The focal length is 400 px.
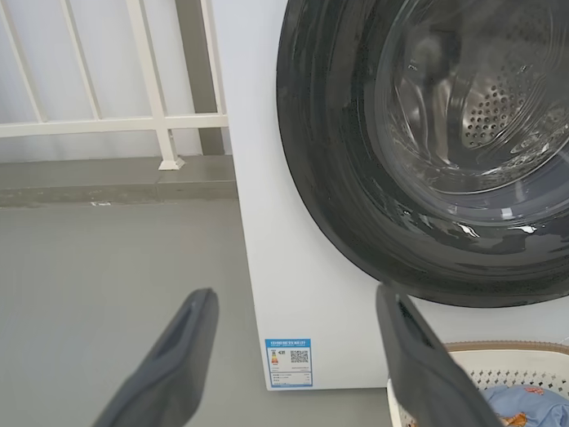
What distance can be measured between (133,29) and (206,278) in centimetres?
68.6

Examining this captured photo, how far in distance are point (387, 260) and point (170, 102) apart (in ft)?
3.206

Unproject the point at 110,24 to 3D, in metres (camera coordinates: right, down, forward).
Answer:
(-0.465, -0.506, 1.115)

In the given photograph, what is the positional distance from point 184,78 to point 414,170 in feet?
2.995

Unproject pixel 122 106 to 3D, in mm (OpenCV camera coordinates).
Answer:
(-482, -317, 1240)

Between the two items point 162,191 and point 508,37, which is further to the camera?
point 162,191

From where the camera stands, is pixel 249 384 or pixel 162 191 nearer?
pixel 249 384

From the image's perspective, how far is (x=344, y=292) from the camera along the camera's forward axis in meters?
0.505

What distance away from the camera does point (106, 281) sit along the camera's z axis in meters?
0.926

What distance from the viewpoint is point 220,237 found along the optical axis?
1069 mm

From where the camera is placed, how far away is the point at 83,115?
125.5 centimetres

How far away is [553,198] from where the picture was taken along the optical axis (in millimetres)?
453

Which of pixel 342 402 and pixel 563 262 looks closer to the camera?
pixel 563 262

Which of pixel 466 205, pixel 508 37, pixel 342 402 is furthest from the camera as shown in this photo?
pixel 342 402

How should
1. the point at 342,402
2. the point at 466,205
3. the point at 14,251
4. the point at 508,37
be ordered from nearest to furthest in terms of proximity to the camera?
the point at 508,37, the point at 466,205, the point at 342,402, the point at 14,251

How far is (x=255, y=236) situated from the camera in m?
0.471

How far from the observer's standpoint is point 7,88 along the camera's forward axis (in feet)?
3.946

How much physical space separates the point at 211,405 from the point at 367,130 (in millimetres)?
474

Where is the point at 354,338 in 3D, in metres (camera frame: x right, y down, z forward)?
(0.096, 0.173, 0.545)

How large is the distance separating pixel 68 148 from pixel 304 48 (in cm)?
124.3

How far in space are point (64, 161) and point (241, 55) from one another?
1.222m

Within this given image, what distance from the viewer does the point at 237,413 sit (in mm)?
603

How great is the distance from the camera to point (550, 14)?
0.375 metres
